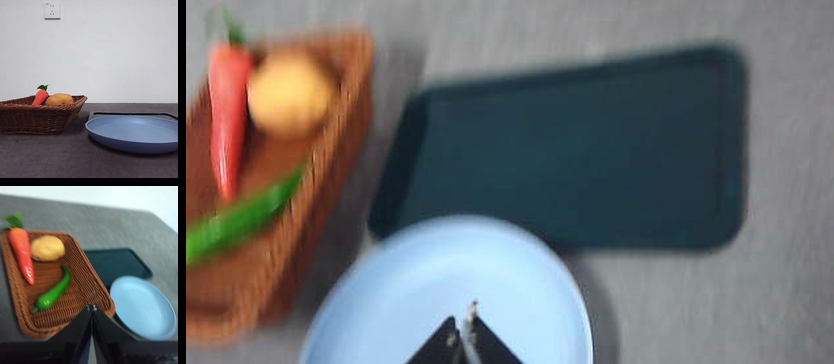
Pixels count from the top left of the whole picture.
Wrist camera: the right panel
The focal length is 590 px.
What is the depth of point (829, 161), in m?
0.346
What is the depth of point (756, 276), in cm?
33.3
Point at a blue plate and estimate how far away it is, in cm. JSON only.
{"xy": [374, 351], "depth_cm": 41.9}
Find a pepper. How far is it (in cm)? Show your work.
Location: (237, 221)
Endpoints: (234, 204), (251, 236)
Span in pixels = √((251 - 234)² + (236 - 204)²) = 36 px
Actual span ≈ 3.1 cm
Distance from the camera = focal length × actual span / span in pixels = 590 × 3.1 / 36 = 50.8 cm
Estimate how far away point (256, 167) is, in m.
0.560
